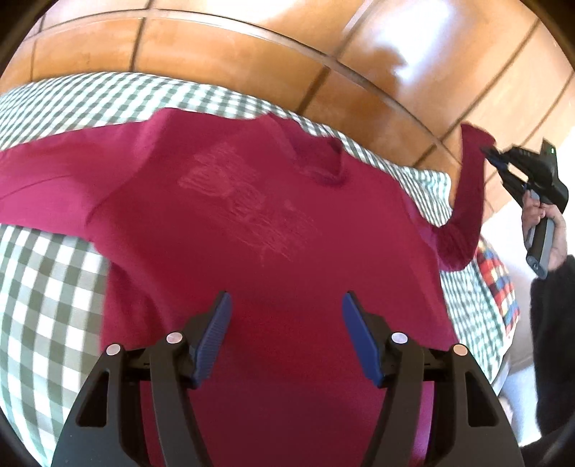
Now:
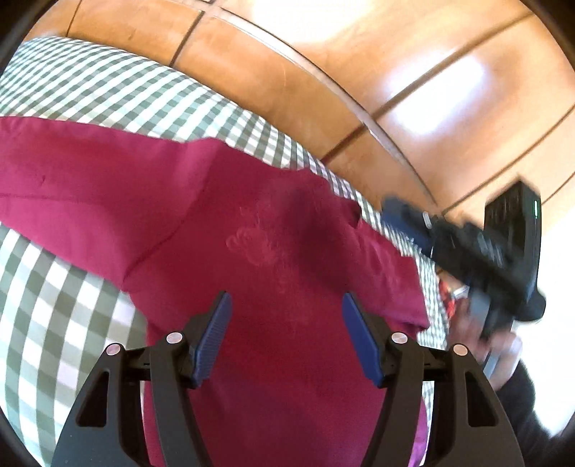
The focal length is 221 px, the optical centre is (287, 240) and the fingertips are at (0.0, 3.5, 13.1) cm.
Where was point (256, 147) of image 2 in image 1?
[216, 109]
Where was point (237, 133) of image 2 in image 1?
[196, 103]
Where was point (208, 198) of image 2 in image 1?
[163, 152]
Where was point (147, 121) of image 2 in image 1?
[112, 116]
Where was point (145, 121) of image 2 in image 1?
[109, 117]
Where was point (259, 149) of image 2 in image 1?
[220, 111]
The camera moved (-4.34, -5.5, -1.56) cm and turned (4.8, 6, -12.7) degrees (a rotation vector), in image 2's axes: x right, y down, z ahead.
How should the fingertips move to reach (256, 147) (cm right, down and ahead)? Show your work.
Same point in image 1: (216, 109)
Lens distortion: too large to triangulate
Depth by eye ~ 28.2 cm
Right of the camera ~ -4.3 cm
Down from the camera ~ -12.9 cm
Offset = (right, down, depth) - fingertips = (-4.3, -12.9, 28.2) - (0.0, 3.5, 13.1) = (-4.3, -16.4, 15.1) cm
Would closing now pinch that exact spot? no
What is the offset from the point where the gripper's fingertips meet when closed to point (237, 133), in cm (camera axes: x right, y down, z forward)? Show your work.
Same point in image 1: (196, 103)
Lens distortion: too large to triangulate
Depth by eye ~ 27.1 cm
Right of the camera ~ -6.8 cm
Down from the camera ~ -14.7 cm
Offset = (right, down, depth) - fingertips = (-6.8, -14.7, 27.1) - (0.0, 3.5, 13.1) = (-6.8, -18.2, 14.0) cm
Would closing now pinch that exact spot? no
